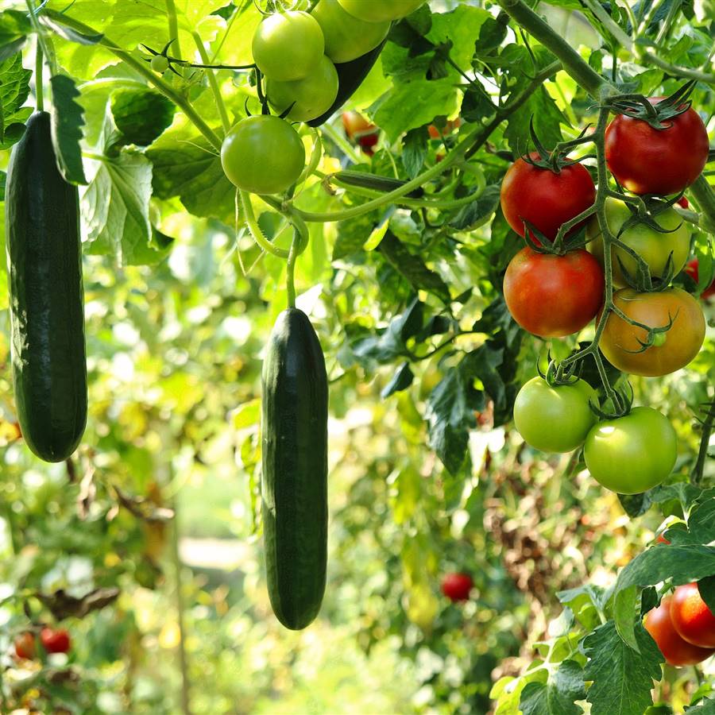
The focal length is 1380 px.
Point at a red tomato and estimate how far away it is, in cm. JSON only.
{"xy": [657, 152], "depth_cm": 87.2}
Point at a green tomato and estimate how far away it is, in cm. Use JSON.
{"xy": [642, 241], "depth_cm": 90.6}
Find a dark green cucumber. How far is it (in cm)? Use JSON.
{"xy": [45, 295], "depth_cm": 85.1}
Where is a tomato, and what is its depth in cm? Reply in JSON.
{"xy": [654, 318], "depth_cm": 89.0}
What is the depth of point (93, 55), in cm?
107.6
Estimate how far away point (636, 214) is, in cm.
89.6
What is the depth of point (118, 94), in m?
1.109
